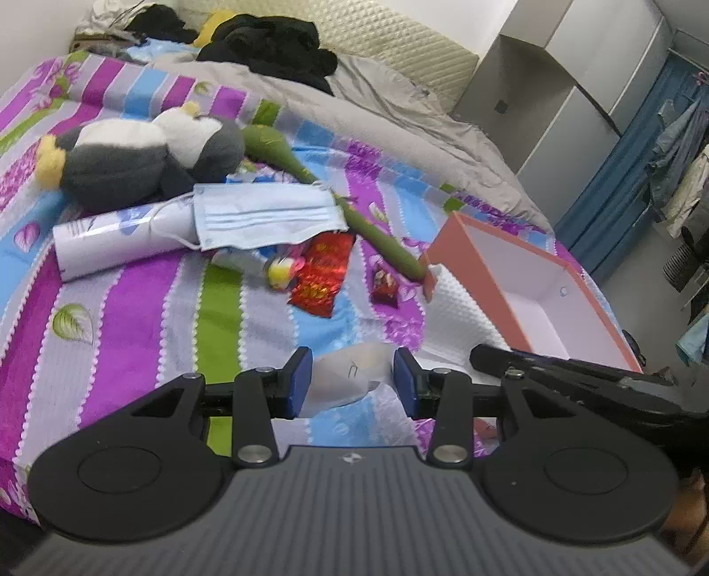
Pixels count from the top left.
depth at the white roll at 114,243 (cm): 28
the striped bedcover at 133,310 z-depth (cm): 27
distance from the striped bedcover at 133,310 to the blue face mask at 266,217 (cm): 19
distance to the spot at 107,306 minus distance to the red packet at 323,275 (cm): -14
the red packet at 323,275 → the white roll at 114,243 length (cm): 24
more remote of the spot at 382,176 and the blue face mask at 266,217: spot at 382,176
